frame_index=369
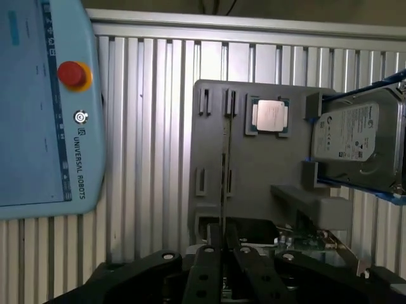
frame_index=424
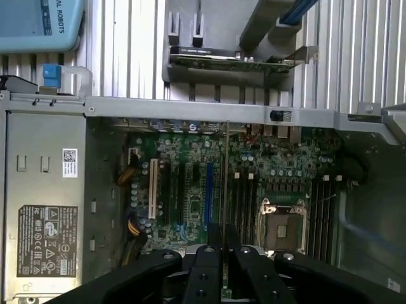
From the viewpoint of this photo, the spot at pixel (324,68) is 15.8 inches away.
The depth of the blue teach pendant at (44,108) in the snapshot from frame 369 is 12.2 inches.
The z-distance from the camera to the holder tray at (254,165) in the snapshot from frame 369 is 14.1 inches.
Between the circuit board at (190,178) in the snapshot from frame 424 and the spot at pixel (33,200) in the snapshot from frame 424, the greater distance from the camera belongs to the circuit board at (190,178) in the snapshot from frame 424.
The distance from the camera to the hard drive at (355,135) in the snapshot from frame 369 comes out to 10.5 inches.
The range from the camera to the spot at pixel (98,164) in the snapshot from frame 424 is 10.0 inches.
